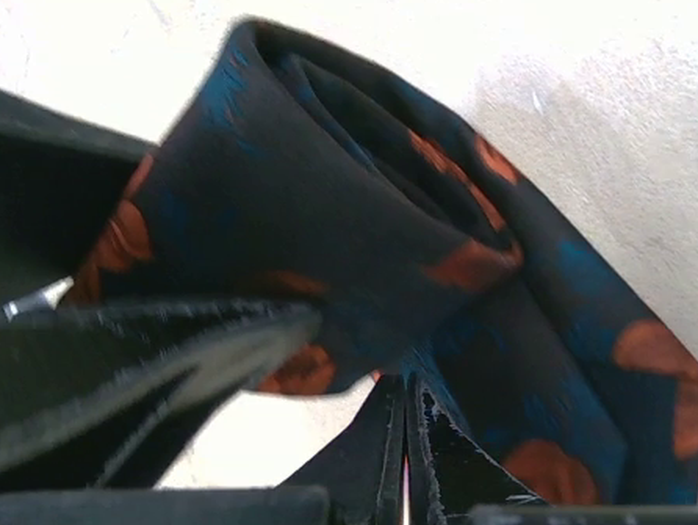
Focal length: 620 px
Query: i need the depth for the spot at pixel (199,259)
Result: It's about 110 mm away.
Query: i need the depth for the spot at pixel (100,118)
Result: It's about 285 mm away.
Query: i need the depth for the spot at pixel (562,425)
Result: It's about 135 mm away.
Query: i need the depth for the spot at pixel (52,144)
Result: It's about 109 mm away.
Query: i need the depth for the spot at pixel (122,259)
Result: It's about 114 mm away.
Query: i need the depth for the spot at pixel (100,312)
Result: It's about 86 mm away.
